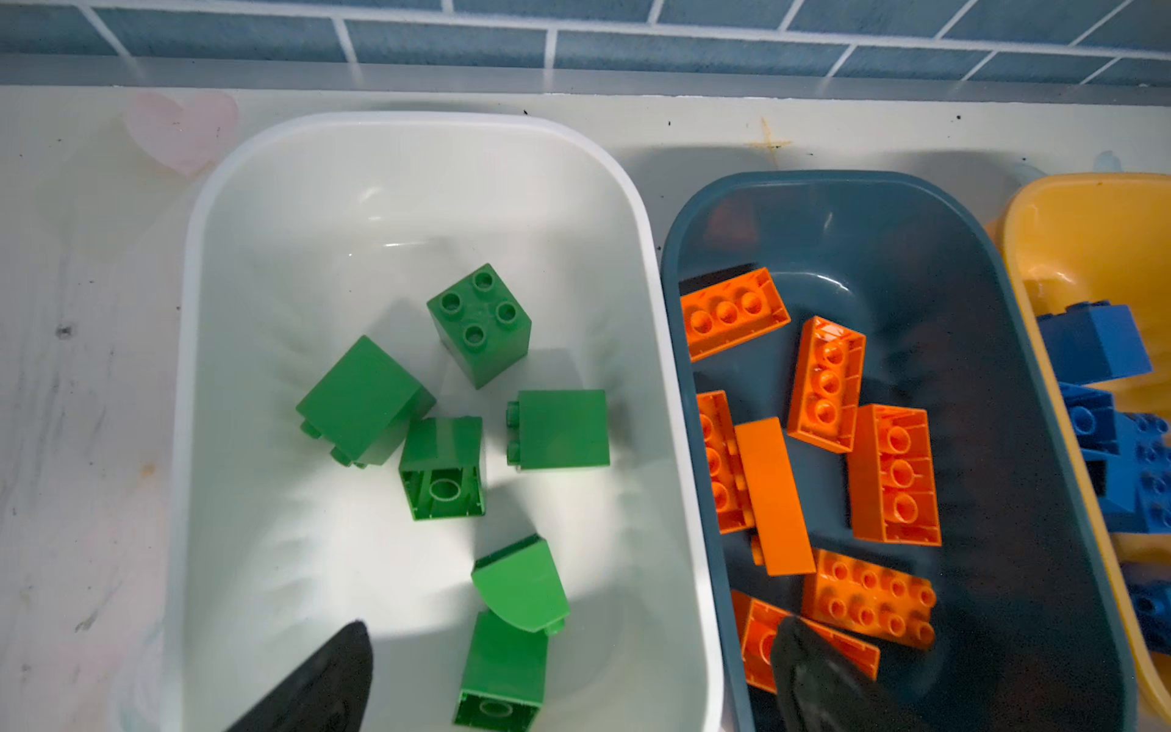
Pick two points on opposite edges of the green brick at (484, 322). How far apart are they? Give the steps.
True size: about 3.4 cm
Edge pixels: (448, 349), (515, 300)
Size in the image = sqrt((515 - 448)^2 + (349 - 300)^2) = 83 px
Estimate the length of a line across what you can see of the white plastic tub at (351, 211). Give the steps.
True size: about 16.4 cm
Edge pixels: (176, 422), (682, 422)
Size in the image = 682 - 176 = 506 px
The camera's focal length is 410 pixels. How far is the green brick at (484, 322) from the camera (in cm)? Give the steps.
Depth = focal length * true size / size in the image = 410 * 3.4 / 83 = 16.8 cm
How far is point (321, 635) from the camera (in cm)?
17.6
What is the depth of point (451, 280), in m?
0.211
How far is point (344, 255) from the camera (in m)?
0.200
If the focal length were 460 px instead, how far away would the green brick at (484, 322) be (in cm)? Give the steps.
Depth = focal length * true size / size in the image = 460 * 3.4 / 83 = 18.8 cm
